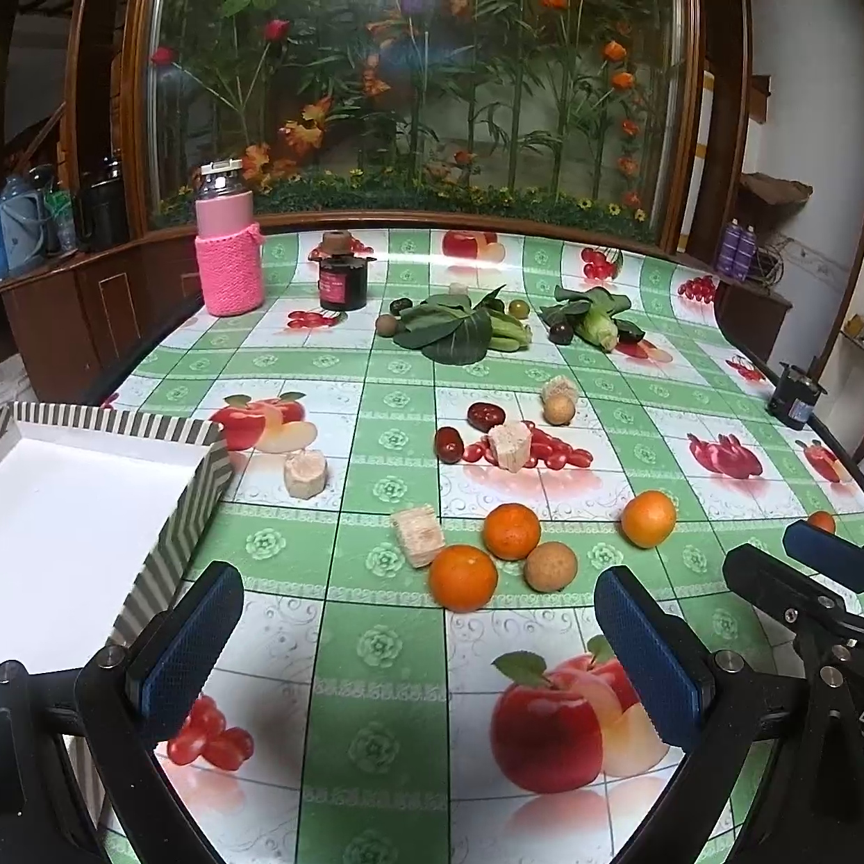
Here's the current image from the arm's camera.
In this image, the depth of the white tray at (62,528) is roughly 196 mm.
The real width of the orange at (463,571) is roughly 32 mm.
